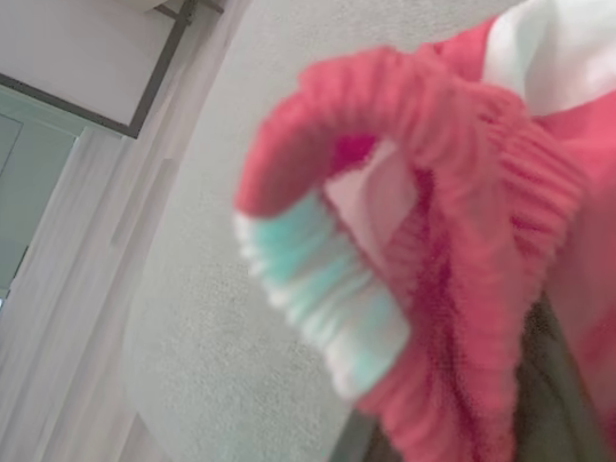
the spot at pixel (x=177, y=313) z distance from camera (cm) ... 46
the spot at pixel (x=166, y=335) range from camera (cm) ... 47
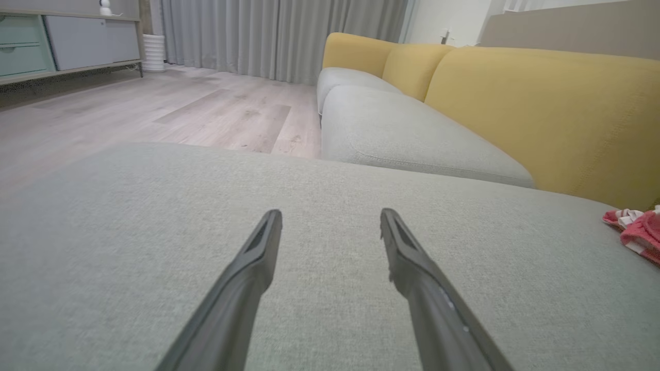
the spot at pixel (x=154, y=17) z distance from camera (cm) ... 268
the spot at pixel (x=480, y=130) range from camera (cm) ... 100
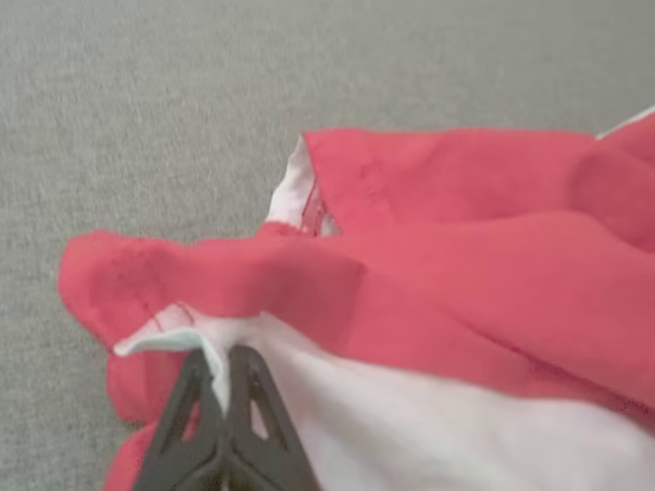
the spot at pixel (x=191, y=460) z distance from camera (cm) ... 7
the spot at pixel (x=121, y=222) range from camera (cm) ... 17
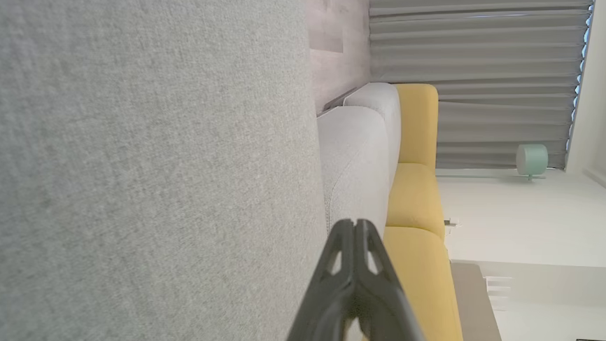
the spot at pixel (x=167, y=221) z distance from camera (cm) ... 16
the spot at pixel (x=397, y=108) range from camera (cm) ... 241
